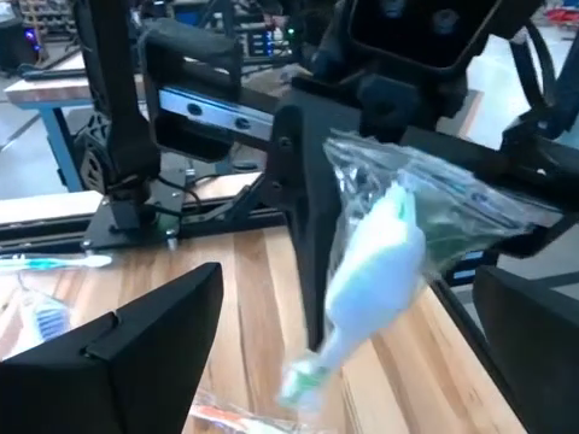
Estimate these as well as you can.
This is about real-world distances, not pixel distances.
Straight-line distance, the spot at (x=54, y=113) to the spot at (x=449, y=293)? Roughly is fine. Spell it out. One hundred fifty centimetres
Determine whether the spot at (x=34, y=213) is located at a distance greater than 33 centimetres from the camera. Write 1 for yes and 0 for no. 1
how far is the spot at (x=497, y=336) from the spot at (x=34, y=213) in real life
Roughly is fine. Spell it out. Seventy centimetres
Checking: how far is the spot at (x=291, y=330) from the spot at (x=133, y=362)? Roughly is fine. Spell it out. Thirty-six centimetres
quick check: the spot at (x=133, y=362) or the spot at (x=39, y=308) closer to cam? The spot at (x=133, y=362)
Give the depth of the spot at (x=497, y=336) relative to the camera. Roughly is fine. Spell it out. Nine centimetres
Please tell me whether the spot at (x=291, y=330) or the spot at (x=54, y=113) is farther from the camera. The spot at (x=54, y=113)
